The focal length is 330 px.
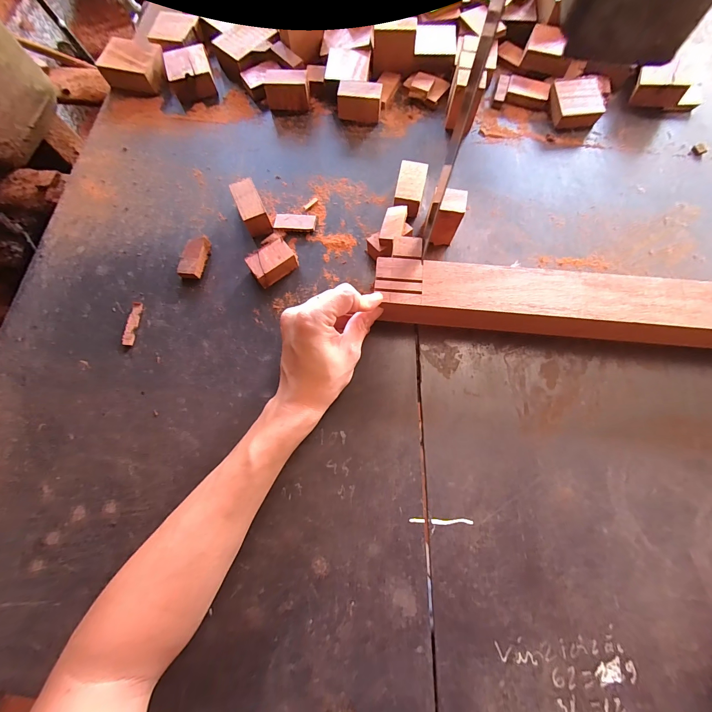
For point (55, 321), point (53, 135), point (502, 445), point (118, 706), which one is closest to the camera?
point (118, 706)

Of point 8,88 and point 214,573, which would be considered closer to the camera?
point 214,573

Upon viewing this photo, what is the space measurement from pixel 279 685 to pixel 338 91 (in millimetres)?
650

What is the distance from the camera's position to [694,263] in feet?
1.214

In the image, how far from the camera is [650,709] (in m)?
0.264

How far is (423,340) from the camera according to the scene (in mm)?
353

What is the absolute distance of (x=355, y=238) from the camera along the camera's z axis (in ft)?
1.277

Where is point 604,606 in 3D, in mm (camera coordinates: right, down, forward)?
(216, 218, 283)

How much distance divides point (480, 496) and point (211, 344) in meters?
0.317

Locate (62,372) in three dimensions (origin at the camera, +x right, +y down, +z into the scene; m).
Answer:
(-0.316, 0.018, 0.351)

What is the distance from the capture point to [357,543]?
30.2cm

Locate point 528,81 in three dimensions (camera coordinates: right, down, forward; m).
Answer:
(0.229, -0.364, 0.432)

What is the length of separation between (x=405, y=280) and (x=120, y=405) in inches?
12.53

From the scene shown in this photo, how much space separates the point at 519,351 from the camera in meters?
0.348

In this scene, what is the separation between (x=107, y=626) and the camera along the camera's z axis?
0.743ft

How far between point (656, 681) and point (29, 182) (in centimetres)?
91.7

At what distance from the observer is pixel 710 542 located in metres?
0.294

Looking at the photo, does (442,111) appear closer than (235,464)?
No

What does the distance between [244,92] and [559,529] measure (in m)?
0.649

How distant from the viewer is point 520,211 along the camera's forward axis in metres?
0.400

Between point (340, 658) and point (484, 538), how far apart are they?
16.1cm

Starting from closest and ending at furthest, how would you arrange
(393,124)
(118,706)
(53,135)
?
1. (118,706)
2. (393,124)
3. (53,135)

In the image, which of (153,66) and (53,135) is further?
(53,135)
